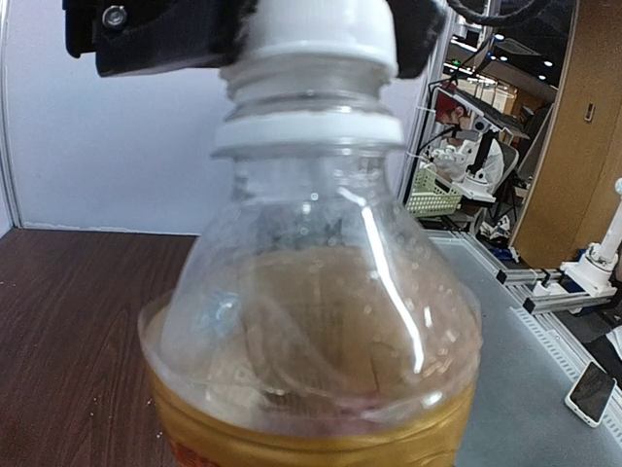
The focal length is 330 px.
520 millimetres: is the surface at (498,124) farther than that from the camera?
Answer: Yes
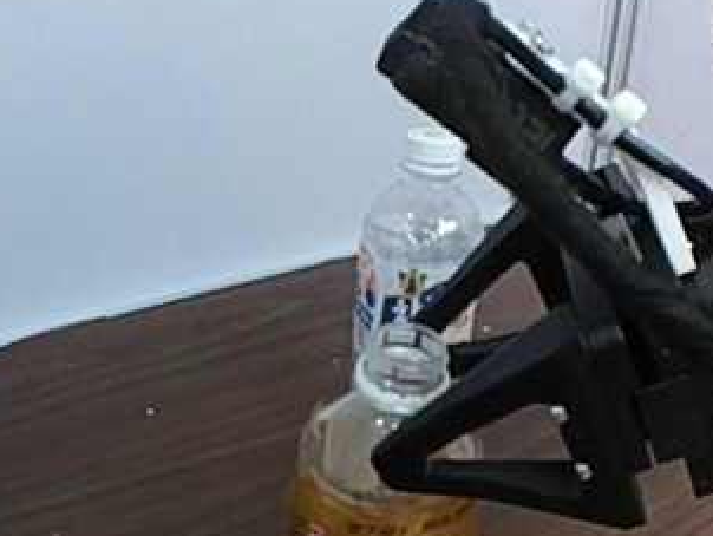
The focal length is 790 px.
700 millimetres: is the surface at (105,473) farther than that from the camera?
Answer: No
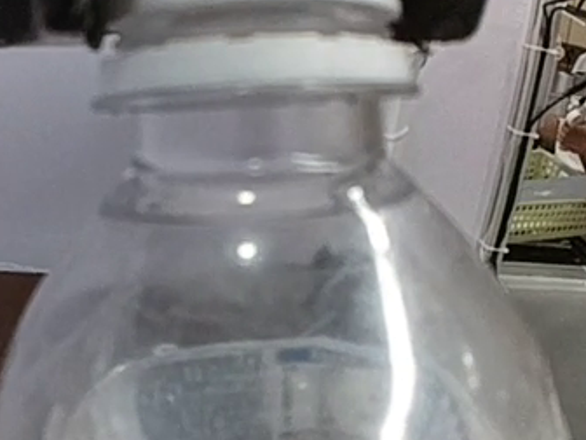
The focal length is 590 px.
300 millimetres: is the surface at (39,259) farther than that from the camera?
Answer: Yes
